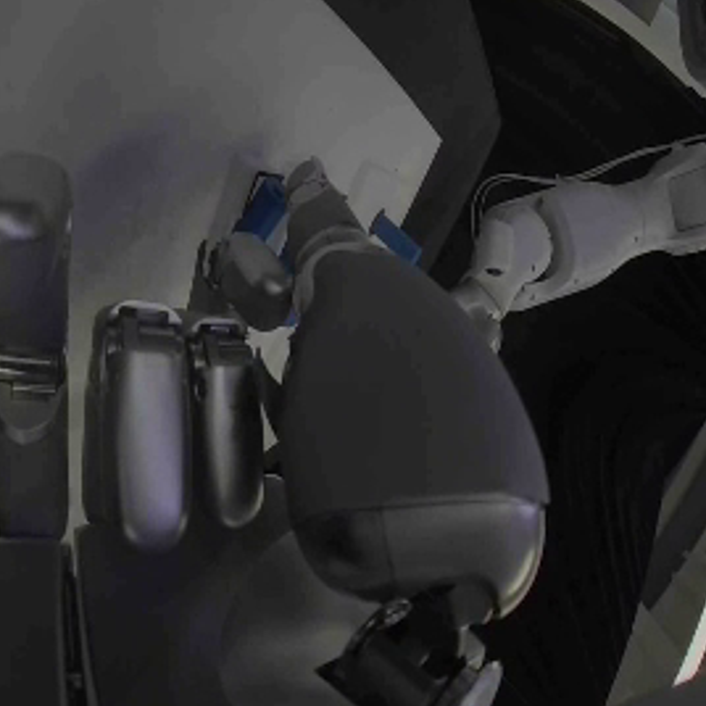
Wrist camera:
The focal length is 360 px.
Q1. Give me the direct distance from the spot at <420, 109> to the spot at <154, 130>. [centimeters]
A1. 23.3 centimeters

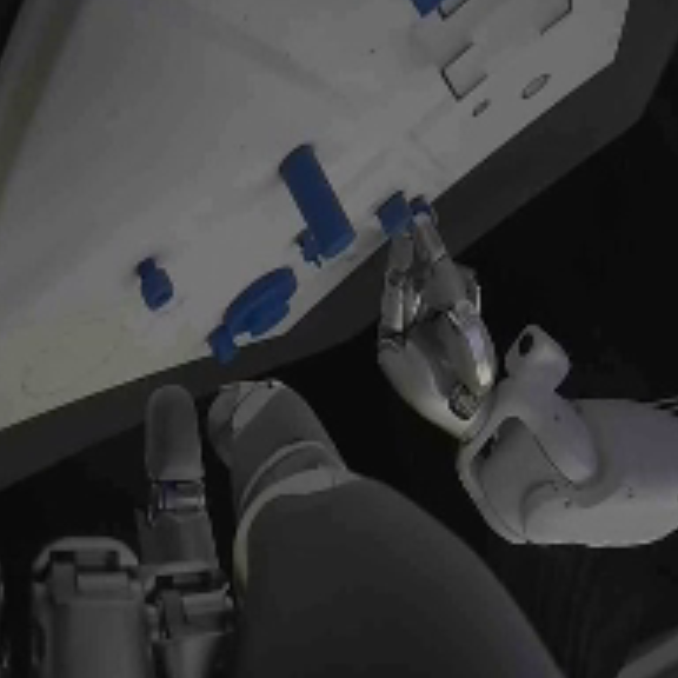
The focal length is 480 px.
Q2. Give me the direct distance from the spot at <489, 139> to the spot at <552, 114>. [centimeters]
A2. 9.9 centimeters

